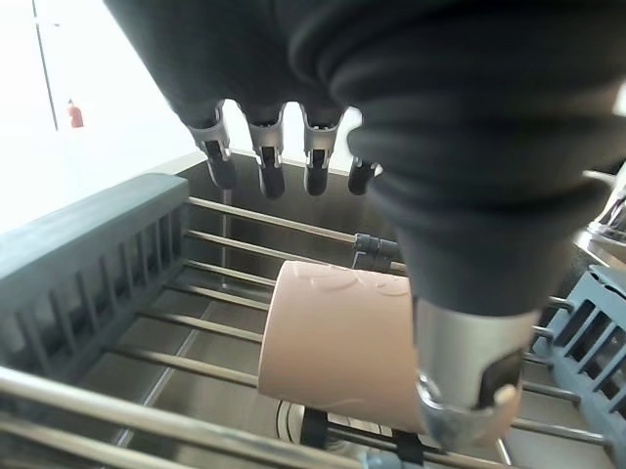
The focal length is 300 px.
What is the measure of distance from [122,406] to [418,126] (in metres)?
0.127

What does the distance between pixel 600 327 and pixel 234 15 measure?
288 mm

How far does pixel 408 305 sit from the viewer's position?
0.152 meters

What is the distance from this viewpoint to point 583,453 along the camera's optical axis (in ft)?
0.622

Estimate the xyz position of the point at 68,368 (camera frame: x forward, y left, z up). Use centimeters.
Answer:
(16.5, 13.5, -6.3)

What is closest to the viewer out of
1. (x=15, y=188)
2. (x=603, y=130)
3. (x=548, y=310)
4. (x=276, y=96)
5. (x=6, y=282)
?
(x=603, y=130)

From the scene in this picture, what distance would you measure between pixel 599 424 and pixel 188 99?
11.46 inches

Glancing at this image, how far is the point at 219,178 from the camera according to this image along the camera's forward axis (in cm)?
16.3

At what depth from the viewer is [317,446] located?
134 millimetres

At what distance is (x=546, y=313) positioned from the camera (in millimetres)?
275

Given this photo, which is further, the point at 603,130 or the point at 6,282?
the point at 6,282

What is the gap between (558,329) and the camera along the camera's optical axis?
0.800ft

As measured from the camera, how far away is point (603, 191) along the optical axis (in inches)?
2.05

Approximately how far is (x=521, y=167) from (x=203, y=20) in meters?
0.071

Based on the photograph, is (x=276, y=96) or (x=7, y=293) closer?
(x=276, y=96)

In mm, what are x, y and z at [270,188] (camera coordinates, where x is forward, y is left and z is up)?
(173, 28, 36)

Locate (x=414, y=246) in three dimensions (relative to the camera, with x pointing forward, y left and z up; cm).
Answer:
(6.2, -1.9, 0.1)

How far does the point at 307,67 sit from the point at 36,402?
0.138m

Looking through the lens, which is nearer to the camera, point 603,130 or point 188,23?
point 603,130

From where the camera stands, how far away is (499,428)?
0.119 m

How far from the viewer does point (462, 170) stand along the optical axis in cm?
5.0

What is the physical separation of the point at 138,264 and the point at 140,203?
0.043 m

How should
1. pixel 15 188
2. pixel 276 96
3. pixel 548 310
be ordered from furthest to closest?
pixel 548 310 → pixel 15 188 → pixel 276 96
